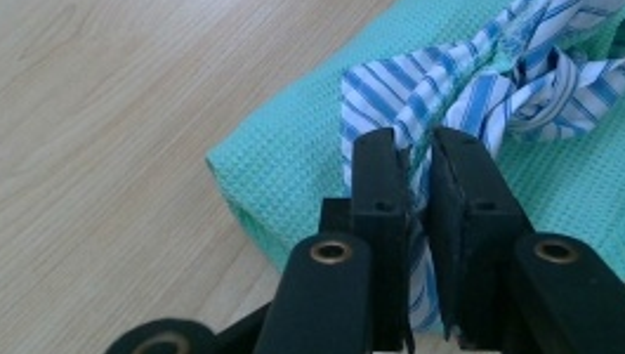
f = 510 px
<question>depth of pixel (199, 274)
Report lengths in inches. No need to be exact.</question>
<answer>It's 7 inches away.</answer>
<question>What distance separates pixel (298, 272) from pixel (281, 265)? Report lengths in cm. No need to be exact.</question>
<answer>Close to 11 centimeters.</answer>
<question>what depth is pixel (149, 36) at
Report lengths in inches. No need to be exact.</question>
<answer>Roughly 9 inches.</answer>
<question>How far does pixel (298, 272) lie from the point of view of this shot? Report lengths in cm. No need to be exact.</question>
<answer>The depth is 7 centimeters.</answer>
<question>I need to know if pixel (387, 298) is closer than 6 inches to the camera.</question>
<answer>yes</answer>
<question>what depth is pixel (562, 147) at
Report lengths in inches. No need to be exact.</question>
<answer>Depth: 7 inches.</answer>
